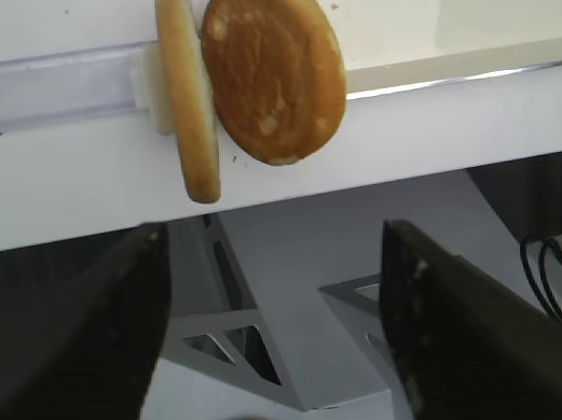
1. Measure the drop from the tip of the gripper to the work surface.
I'd estimate 17.4 cm.
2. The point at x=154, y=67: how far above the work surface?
Its height is 5.0 cm.
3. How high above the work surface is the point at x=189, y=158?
It's 9.5 cm up.
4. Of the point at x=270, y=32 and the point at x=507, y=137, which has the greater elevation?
It's the point at x=270, y=32.
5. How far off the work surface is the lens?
It's 28.0 cm up.
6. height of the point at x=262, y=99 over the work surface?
It's 5.5 cm up.
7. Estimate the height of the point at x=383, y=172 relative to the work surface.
It's 0.0 cm up.
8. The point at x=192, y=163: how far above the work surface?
It's 9.4 cm up.
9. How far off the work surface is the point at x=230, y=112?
It's 3.2 cm up.
